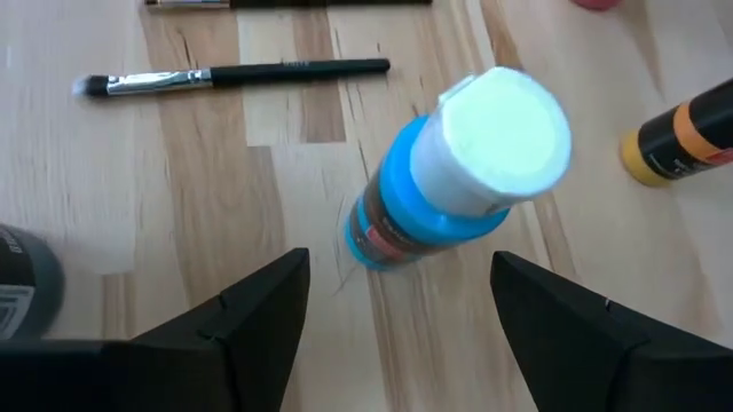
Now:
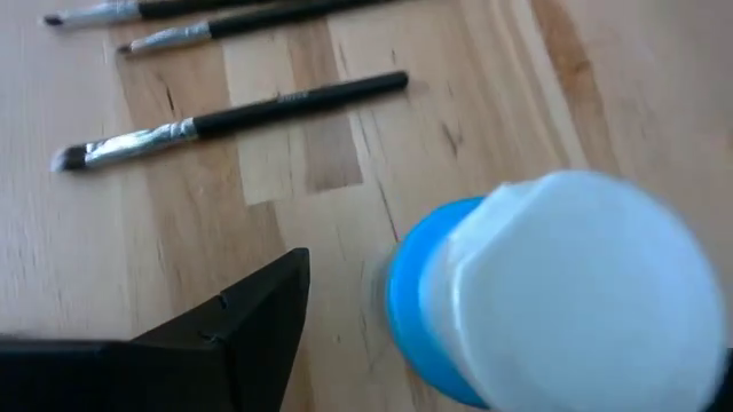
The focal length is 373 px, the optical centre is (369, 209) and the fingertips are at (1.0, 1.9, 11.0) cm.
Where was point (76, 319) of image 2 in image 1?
[83, 221]
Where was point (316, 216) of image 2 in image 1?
[306, 161]
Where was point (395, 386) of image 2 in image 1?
[359, 297]
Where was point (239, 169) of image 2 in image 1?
[243, 116]
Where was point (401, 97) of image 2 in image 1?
[382, 79]
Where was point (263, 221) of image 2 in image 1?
[261, 160]
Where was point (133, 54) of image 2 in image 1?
[158, 7]
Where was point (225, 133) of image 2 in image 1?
[233, 85]
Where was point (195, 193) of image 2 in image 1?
[202, 130]
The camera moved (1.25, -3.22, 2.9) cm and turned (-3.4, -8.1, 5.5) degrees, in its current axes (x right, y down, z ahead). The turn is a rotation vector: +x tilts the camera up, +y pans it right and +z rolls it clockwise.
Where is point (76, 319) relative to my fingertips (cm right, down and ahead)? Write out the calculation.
In image 1: (83, 221)
Lens distortion: small
Corrected for the turn = (83, 221) rotated by (3.4, 8.1, -5.5) degrees = (161, 221)
Disparity in y = 221 − 319 = -98 px
Pixels from centre = 221 − 209 = 12 px
Depth = (focal length × move down − pixels from centre × move ahead) / disparity = (373 × (-3.22) − 12 × 2.9) / (-98) = (-1201.06 − 34.8) / (-98) = -1235.86 / (-98) = 12.6 cm
Right of the camera = (x − centre x) × depth / focal length = (76 − 369) × 12.6 / 373 = -9.9 cm
Down from the camera = (y − centre y) × depth / focal length = (319 − 209) × 12.6 / 373 = 3.7 cm
From the fingertips = (right, down, depth) − fingertips = (-9.9, 3.7, 12.6) − (1.0, 1.9, 11.0) = (-10.9, 1.8, 1.6) cm
Is that point where the fingertips would close? no
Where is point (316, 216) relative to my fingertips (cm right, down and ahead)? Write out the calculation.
In image 1: (306, 161)
Lens distortion: small
Corrected for the turn = (306, 161) rotated by (3.4, 8.1, -5.5) degrees = (354, 143)
Disparity in y = 143 − 216 = -73 px
Pixels from centre = 143 − 209 = -66 px
Depth = (focal length × move down − pixels from centre × move ahead) / disparity = (373 × (-3.22) − (-66) × 2.9) / (-73) = (-1201.06 − (-191.4)) / (-73) = -1009.66 / (-73) = 13.8 cm
Right of the camera = (x − centre x) × depth / focal length = (316 − 369) × 13.8 / 373 = -2.0 cm
Down from the camera = (y − centre y) × depth / focal length = (216 − 209) × 13.8 / 373 = 0.3 cm
From the fingertips = (right, down, depth) − fingertips = (-2.0, 0.3, 13.8) − (1.0, 1.9, 11.0) = (-3.0, -1.6, 2.8) cm
Is that point where the fingertips would close? no
